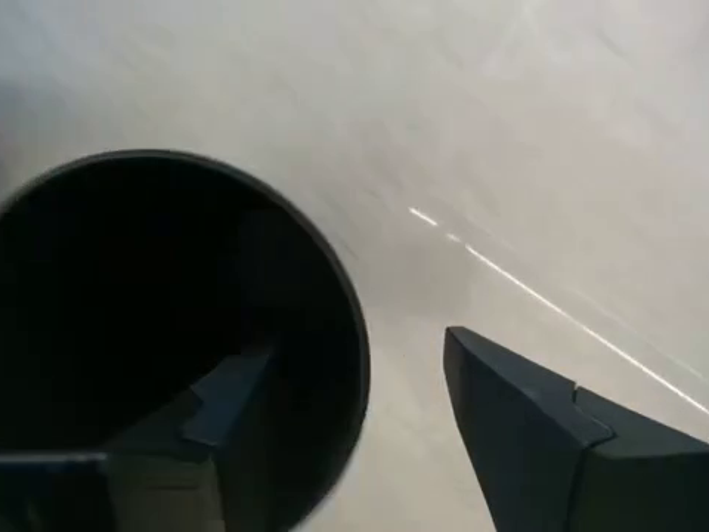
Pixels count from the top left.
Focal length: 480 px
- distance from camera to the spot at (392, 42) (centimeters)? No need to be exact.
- 21 centimetres
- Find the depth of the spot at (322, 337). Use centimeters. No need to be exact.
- 21 centimetres
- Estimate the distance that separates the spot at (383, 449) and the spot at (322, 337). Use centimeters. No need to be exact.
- 6 centimetres
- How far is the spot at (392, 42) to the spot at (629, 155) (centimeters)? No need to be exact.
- 11 centimetres
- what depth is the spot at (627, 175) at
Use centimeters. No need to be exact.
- 21 centimetres
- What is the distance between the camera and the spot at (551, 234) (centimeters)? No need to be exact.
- 21 centimetres
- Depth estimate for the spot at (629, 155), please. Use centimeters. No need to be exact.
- 21 centimetres
